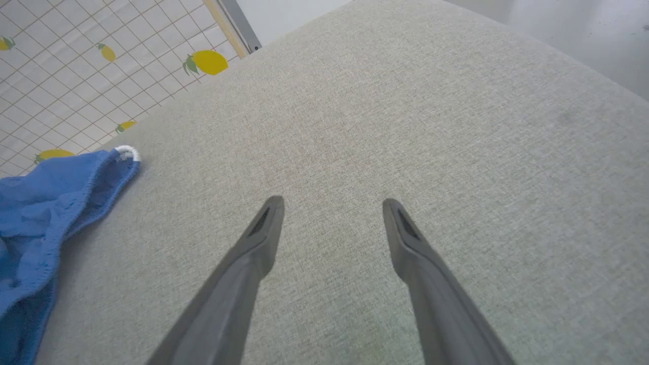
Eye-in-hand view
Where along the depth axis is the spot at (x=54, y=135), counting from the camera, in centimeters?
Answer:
72.2 cm.
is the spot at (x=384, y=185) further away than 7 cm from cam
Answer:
Yes.
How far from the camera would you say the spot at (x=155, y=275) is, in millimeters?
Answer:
169 mm.
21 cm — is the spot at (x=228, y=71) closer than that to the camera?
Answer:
No.
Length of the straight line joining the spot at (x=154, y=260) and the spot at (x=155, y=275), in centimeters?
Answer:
1.2 cm.
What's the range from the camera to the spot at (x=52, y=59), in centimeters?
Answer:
59.5 cm.
